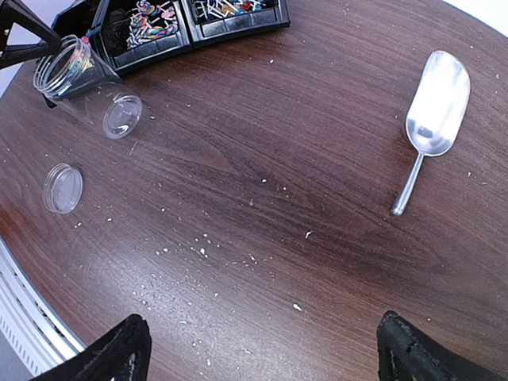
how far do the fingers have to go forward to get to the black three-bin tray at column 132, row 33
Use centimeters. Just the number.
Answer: 32.9
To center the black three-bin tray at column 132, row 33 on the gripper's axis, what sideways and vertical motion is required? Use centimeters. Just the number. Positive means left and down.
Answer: (+19.0, -16.8)
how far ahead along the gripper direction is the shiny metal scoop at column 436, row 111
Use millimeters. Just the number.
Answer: 164
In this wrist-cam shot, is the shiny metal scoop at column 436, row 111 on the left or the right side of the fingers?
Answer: right
